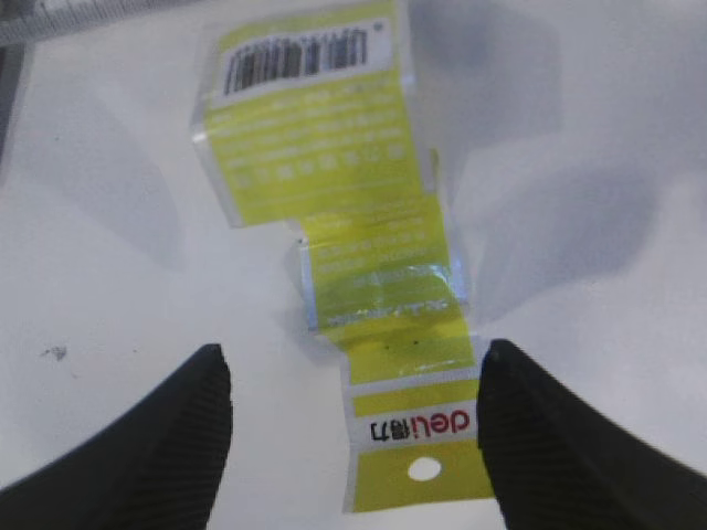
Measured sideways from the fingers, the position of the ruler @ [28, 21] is 2.6 in to the left.
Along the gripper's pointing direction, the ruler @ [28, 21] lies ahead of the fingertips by 0.9 in.
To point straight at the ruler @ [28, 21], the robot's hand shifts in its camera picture up.
